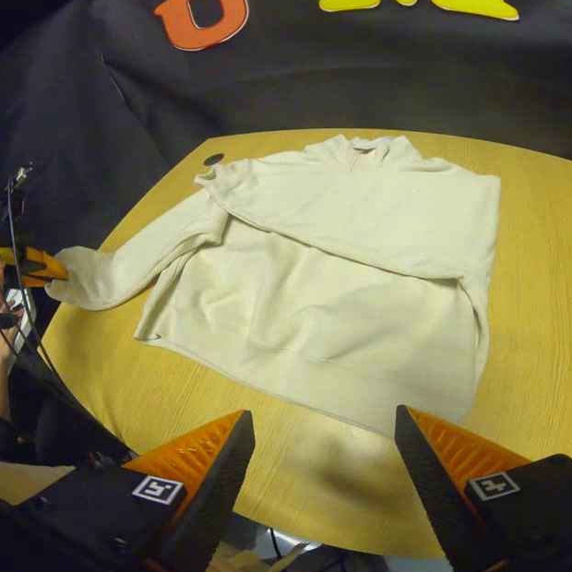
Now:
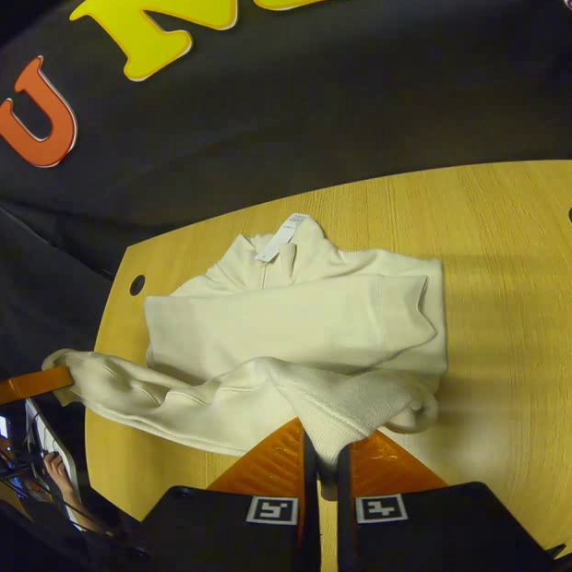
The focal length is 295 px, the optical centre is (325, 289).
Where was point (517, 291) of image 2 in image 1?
[549, 216]
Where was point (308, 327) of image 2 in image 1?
[389, 193]
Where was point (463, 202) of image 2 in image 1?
[519, 163]
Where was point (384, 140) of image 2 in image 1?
[475, 108]
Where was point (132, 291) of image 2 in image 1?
[206, 163]
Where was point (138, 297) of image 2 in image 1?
[215, 165]
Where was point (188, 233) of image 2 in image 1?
[285, 134]
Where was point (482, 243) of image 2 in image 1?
[528, 185]
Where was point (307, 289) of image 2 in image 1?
[394, 173]
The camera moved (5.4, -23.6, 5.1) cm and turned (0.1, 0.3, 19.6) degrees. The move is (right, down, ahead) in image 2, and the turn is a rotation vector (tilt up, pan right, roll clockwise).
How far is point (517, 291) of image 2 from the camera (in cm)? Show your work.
In image 1: (549, 216)
Lens distortion: too large to triangulate
Depth by eye ≈ 29.3 cm
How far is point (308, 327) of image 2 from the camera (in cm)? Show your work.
In image 1: (389, 193)
Lens distortion: too large to triangulate
Depth by eye ≈ 36.0 cm
